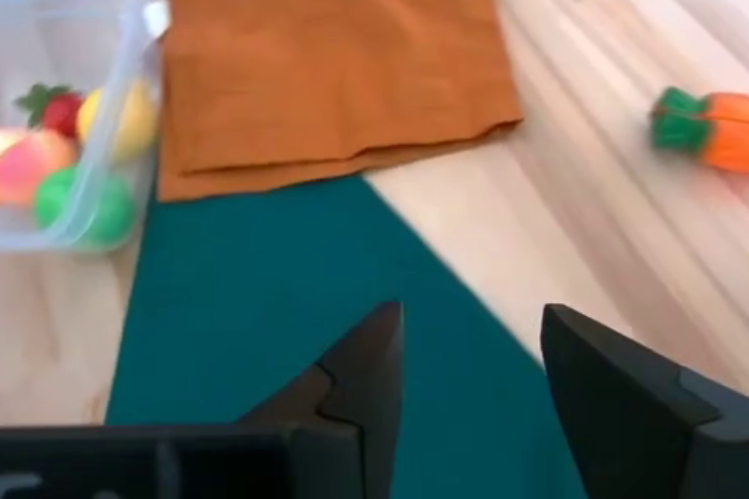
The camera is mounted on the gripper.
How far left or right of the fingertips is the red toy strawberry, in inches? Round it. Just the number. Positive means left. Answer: +10
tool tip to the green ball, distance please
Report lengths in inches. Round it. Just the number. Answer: 11
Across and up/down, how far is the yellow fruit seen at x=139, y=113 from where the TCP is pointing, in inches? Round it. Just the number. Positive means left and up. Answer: [+7, +1]
